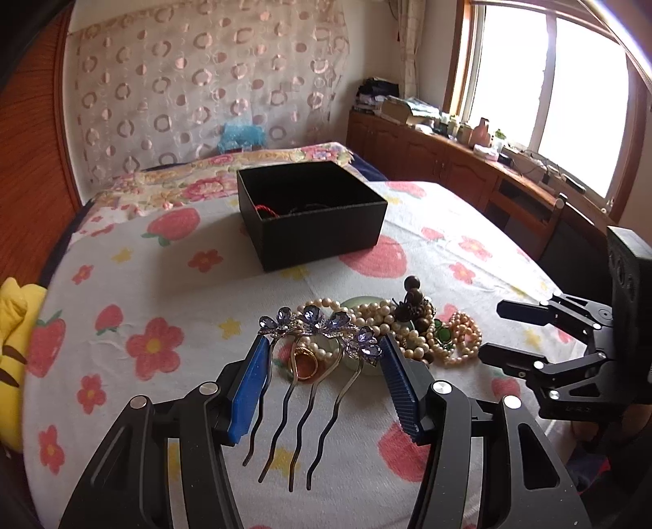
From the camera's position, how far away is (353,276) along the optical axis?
23.4 cm

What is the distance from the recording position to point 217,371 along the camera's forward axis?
0.15 meters

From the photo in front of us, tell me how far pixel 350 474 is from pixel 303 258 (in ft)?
0.60

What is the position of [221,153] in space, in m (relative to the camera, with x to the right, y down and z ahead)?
(-0.786, -0.930, 1.614)

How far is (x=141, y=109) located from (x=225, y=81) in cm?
67.8

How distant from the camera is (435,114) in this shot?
1410mm

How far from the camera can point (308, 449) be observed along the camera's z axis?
0.12 metres

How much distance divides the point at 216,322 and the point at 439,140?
157.9 cm

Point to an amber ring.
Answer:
[306, 364]

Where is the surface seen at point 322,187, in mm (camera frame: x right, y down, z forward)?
(-4, -118, 318)

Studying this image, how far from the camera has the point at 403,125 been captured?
146.4cm

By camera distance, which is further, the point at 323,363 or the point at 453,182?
the point at 453,182

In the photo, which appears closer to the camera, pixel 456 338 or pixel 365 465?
pixel 365 465

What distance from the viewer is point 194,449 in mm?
45

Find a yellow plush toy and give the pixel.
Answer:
(12, 325)

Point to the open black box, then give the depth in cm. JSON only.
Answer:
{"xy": [318, 232], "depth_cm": 21.9}

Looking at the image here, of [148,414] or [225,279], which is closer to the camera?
[148,414]

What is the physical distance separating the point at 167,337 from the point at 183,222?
171mm

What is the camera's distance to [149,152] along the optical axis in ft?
4.63

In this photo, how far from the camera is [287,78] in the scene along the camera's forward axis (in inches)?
59.35

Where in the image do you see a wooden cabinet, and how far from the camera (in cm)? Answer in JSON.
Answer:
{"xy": [468, 162], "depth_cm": 112.8}

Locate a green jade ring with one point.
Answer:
(350, 301)
